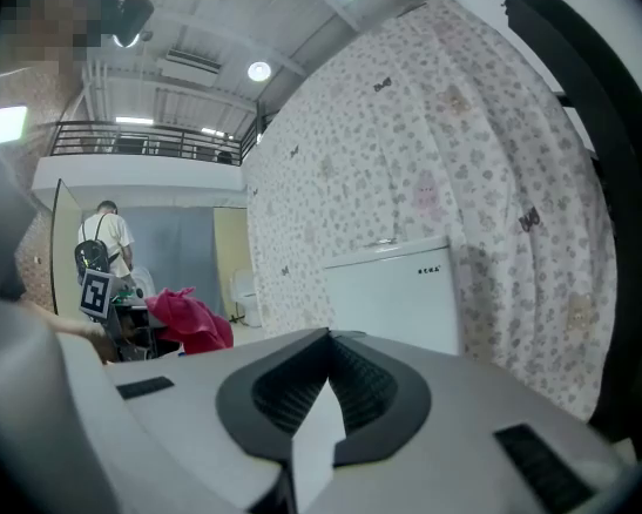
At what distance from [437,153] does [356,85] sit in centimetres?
53.0

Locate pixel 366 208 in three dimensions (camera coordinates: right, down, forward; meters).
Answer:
(0.182, -0.193, 0.671)

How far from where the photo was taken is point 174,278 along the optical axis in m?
2.010

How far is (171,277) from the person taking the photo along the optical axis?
1.992 m

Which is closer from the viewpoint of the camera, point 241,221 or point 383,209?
point 383,209

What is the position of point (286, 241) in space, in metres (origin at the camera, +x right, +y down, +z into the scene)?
(-0.214, -0.098, 1.094)

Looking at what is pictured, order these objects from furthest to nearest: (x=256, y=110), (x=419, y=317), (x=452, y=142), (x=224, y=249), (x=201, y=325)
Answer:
(x=256, y=110) → (x=224, y=249) → (x=452, y=142) → (x=419, y=317) → (x=201, y=325)

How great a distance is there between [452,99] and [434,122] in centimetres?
11.3

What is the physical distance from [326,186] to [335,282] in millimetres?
495

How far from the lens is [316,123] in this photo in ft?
2.603

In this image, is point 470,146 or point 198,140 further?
point 198,140

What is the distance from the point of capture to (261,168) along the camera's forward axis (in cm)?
126.6

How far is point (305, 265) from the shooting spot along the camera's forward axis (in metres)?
0.988

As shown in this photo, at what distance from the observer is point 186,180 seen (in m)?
2.750

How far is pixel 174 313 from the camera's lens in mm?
215

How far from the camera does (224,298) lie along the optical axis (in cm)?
239.3

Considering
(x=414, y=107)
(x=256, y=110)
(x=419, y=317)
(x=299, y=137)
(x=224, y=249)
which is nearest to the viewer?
(x=419, y=317)

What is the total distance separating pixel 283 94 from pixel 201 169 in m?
2.568

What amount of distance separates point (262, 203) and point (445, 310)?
1.308 meters

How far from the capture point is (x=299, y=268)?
1.029 meters

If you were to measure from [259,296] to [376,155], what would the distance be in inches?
53.28

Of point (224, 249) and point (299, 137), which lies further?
point (224, 249)

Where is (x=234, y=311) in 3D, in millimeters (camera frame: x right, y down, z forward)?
(-1285, 820, 2456)
